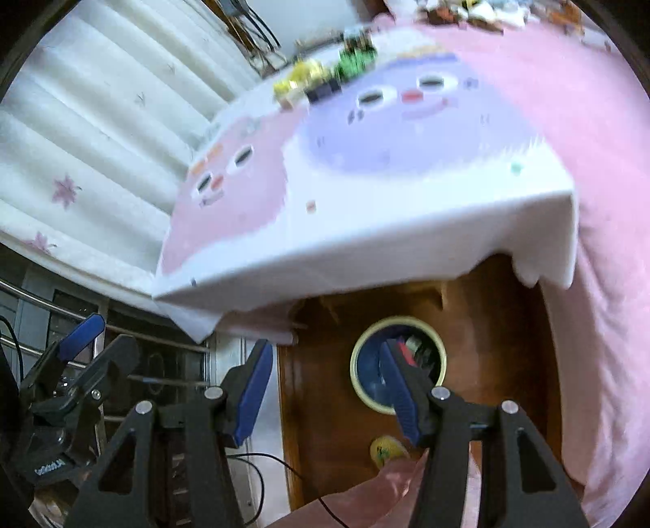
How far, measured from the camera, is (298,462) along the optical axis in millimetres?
803

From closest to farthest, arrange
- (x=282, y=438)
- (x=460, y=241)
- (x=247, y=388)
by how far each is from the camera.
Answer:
(x=247, y=388) → (x=460, y=241) → (x=282, y=438)

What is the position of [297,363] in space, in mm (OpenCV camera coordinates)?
(-109, 332, 942)

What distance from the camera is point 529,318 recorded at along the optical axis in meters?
0.617

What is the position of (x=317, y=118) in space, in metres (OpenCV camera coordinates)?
(-0.013, -0.257, 0.338)

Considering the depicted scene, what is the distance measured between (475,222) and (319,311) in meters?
0.805

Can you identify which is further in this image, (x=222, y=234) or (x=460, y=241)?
(x=222, y=234)

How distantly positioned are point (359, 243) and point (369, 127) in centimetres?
17.0

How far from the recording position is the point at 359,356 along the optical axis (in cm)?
62.4

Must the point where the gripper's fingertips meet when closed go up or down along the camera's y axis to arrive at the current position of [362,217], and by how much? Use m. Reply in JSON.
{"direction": "up", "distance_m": 0.099}

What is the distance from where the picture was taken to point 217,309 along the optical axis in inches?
18.39

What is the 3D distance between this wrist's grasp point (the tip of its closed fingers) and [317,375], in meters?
0.829

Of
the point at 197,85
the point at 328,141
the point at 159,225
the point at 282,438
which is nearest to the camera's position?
the point at 328,141

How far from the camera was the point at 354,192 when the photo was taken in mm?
255

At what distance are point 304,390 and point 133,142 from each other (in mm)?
989

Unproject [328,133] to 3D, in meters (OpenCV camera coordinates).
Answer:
(0.005, -0.208, 0.311)

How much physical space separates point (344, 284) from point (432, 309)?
1.862 feet

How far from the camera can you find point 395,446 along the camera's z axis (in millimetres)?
667

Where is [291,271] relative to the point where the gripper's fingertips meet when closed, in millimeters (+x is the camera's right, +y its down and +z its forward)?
(-42, -46, 172)

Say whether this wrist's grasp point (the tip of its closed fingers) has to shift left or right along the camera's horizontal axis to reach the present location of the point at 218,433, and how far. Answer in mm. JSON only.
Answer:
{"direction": "left", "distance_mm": 34}

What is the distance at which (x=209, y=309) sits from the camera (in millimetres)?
463

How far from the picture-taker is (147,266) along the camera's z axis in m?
0.436

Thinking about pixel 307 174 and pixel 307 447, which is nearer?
pixel 307 174

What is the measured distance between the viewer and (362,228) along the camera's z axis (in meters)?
0.237

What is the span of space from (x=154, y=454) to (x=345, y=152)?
1.061 ft

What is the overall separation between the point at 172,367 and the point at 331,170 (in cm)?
69.2

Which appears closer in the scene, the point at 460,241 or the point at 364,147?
the point at 460,241
